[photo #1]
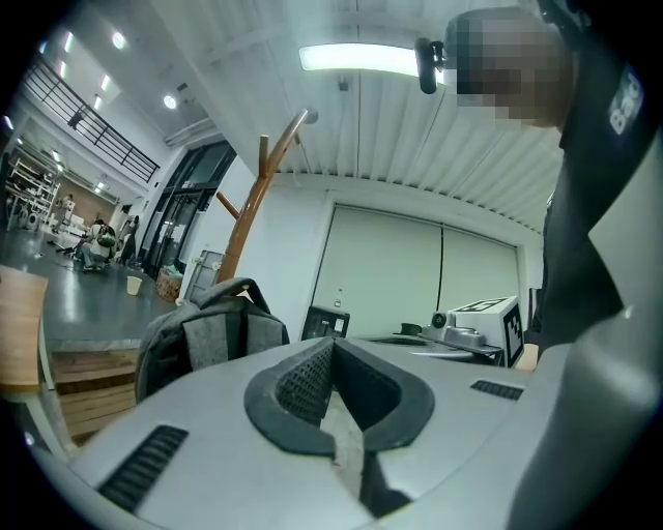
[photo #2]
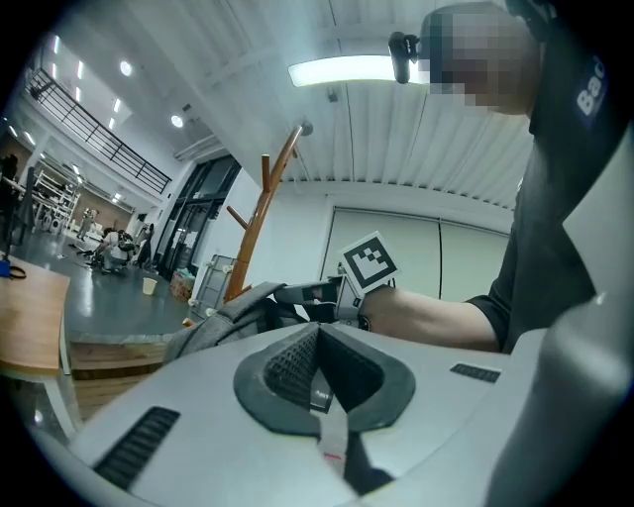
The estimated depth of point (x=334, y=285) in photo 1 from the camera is 2.09 m.
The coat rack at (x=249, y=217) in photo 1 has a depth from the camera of 0.31 m.
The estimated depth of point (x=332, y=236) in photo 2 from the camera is 2.29 m.
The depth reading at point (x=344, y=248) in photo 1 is 2.19 m.
